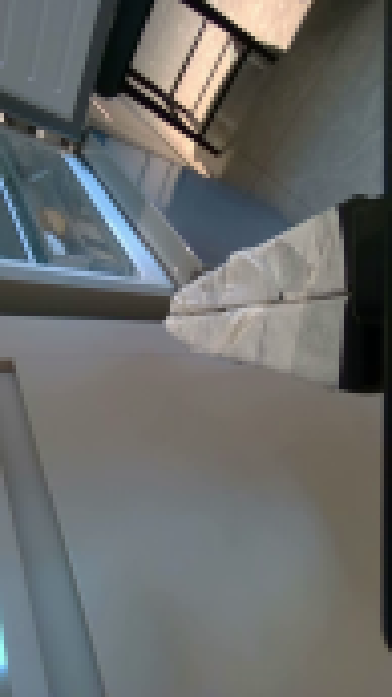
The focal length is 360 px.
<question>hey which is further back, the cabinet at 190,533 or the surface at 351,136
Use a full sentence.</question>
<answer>Of the cabinet at 190,533 and the surface at 351,136, the more remote from the camera is the surface at 351,136.</answer>
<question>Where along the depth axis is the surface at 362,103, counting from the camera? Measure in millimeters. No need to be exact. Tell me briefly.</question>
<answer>The depth of the surface at 362,103 is 1140 millimeters.</answer>
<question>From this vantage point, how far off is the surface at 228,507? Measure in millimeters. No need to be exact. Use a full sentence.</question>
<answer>The range from the camera to the surface at 228,507 is 354 millimeters.</answer>
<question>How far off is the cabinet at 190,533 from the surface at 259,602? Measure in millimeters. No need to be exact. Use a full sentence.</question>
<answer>The actual distance between the surface at 259,602 and the cabinet at 190,533 is close to 77 millimeters.</answer>
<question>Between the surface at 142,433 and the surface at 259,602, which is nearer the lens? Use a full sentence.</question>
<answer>In the comparison between the surface at 259,602 and the surface at 142,433, the closer to the camera is the surface at 259,602.</answer>
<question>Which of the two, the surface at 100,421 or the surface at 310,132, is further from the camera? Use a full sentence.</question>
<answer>Out of the surface at 100,421 and the surface at 310,132, the one further from the camera is the surface at 310,132.</answer>
